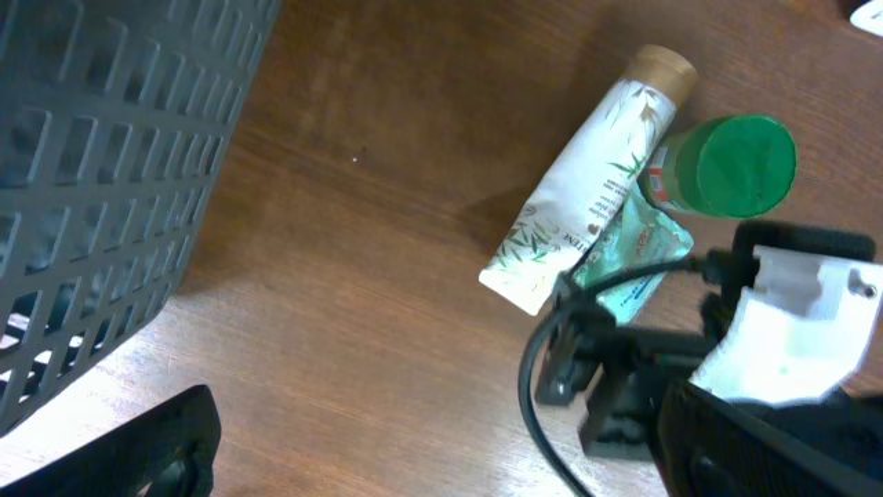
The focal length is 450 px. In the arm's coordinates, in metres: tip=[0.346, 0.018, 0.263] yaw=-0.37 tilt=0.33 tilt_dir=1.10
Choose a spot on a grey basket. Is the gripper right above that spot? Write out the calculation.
Grey basket: at (127, 71)
Spot straight below the gripper: (429, 248)
Error right in the image ~ -0.122 m
Error up in the image ~ 0.092 m
Image right, in the arm's axes = (cos(yaw), sin(yaw)) = (cos(-0.37), sin(-0.37)) = (0.932, -0.362)
Image up, in the arm's axes = (-sin(yaw), cos(yaw)) = (0.362, 0.932)
Move = error right * image right + error up * image up = -0.122 * (0.932, -0.362) + 0.092 * (0.362, 0.932) = (-0.080, 0.130) m
Target = tip + move = (0.346, 0.018) + (-0.080, 0.130) = (0.266, 0.148) m
Length of the move = sqrt((-0.080)**2 + 0.130**2) = 0.153 m
Lined up (within 0.02 m)? 0.153 >= 0.02, so no
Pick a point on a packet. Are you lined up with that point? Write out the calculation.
Packet: at (642, 240)
Spot straight below the gripper: (429, 248)
Error right in the image ~ 0.155 m
Error up in the image ~ 0.013 m
Image right, in the arm's axes = (cos(yaw), sin(yaw)) = (cos(-0.37), sin(-0.37)) = (0.932, -0.362)
Image up, in the arm's axes = (-sin(yaw), cos(yaw)) = (0.362, 0.932)
Move = error right * image right + error up * image up = 0.155 * (0.932, -0.362) + 0.013 * (0.362, 0.932) = (0.149, -0.044) m
Target = tip + move = (0.346, 0.018) + (0.149, -0.044) = (0.495, -0.026) m
Length of the move = sqrt(0.149**2 + (-0.044)**2) = 0.155 m
Lined up (within 0.02 m)? 0.155 >= 0.02, so no
